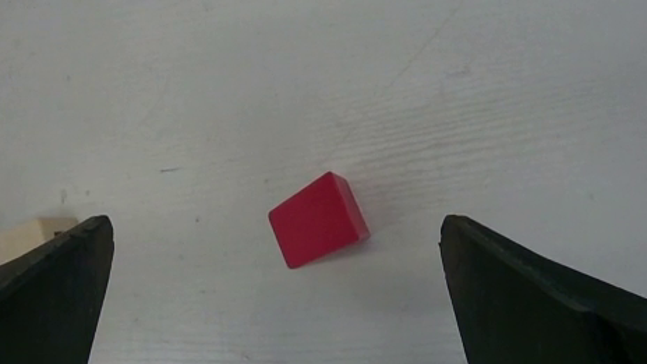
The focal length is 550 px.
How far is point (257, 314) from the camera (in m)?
0.258
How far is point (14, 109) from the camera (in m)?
0.306
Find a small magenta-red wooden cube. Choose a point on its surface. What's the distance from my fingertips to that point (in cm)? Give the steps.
Where the fingertips would meet: at (279, 217), depth ~ 14.9 cm
Small magenta-red wooden cube: at (318, 222), depth ~ 23.1 cm
Ahead = object depth - fingertip depth = 23.1 - 14.9 = 8.2 cm
Right of the fingertips ~ 1.6 cm
Down from the fingertips ~ 1.2 cm
Distance = sqrt(ahead**2 + right**2 + down**2) = sqrt(8.2**2 + 1.6**2 + 1.2**2) = 8.4 cm
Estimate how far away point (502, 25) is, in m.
0.248
